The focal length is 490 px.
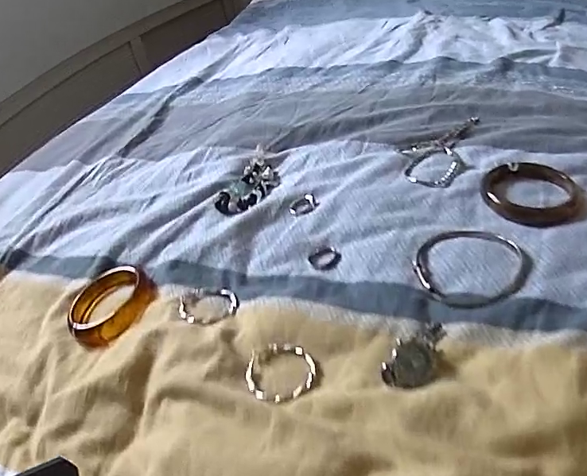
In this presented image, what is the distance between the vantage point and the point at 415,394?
0.713 feet

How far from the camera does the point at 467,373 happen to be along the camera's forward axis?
8.67 inches

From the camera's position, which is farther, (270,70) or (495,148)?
(270,70)

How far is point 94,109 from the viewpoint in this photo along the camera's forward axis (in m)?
1.545

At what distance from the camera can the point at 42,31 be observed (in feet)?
4.320

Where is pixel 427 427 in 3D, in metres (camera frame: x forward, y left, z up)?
(0.200, -0.059, -0.084)

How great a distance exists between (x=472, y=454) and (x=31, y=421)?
0.292 m

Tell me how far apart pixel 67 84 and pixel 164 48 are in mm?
466

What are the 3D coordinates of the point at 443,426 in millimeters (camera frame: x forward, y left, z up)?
(199, -66, -83)

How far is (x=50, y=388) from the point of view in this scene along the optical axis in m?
0.309

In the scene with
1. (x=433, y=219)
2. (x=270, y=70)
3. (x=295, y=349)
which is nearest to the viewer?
(x=295, y=349)

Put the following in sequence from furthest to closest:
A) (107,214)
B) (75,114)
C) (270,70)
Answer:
(75,114)
(270,70)
(107,214)

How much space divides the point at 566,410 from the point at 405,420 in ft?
0.249

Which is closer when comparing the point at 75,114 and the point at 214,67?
the point at 214,67

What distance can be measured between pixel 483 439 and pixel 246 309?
172mm

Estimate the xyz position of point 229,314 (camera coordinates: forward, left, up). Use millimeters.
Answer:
(314, 42, -48)

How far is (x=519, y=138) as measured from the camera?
39.6cm

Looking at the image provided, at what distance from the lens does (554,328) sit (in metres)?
0.228

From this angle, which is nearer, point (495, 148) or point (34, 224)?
point (495, 148)

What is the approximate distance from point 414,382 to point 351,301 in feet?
0.244

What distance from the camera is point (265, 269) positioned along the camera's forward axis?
33.8 centimetres

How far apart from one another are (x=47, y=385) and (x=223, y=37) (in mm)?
976

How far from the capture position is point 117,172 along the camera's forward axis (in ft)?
1.883
